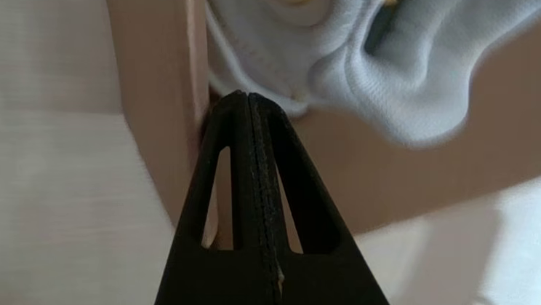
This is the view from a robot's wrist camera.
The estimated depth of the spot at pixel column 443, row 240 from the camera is 442 millimeters.
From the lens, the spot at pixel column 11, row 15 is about 191 millimeters away.
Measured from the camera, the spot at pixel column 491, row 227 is 473 millimeters away.
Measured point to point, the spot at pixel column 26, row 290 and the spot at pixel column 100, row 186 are 77 millimeters apart.
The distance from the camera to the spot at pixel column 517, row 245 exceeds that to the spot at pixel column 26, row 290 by 247 millimeters.
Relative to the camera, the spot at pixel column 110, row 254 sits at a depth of 280 millimeters.
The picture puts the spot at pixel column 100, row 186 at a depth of 256 millimeters.
